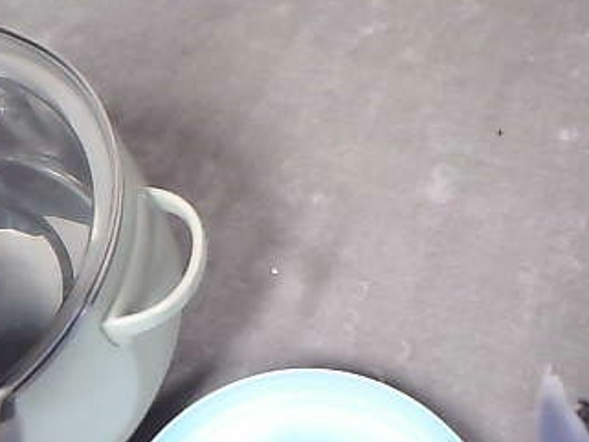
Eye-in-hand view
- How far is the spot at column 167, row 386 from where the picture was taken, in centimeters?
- Roughly 46.3 cm from the viewpoint.
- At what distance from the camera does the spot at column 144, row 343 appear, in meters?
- Looks like 0.394 m.
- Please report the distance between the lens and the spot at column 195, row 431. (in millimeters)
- Maybe 422 mm.
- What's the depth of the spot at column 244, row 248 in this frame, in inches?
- Close to 19.8 in.
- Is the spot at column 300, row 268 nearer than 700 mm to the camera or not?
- Yes
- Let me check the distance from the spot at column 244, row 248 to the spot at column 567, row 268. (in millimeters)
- I'd say 190 mm.
